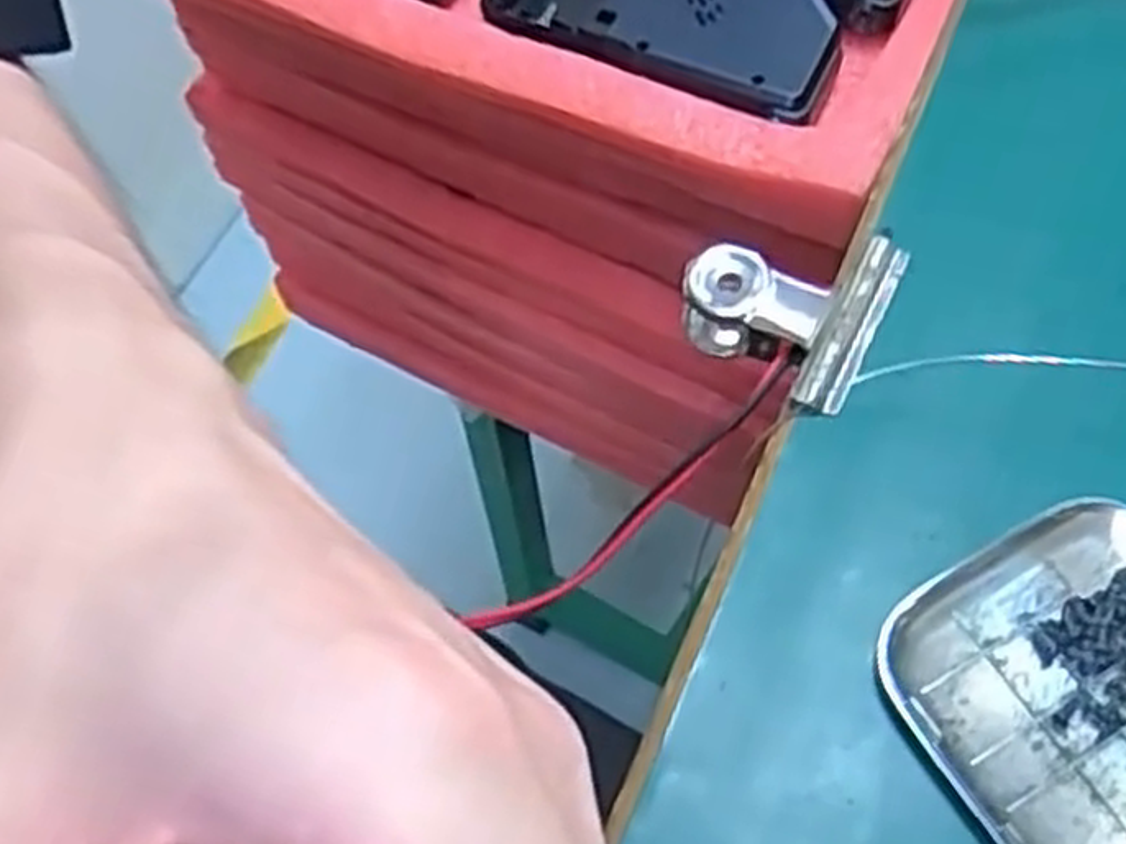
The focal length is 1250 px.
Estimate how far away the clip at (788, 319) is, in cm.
29.0
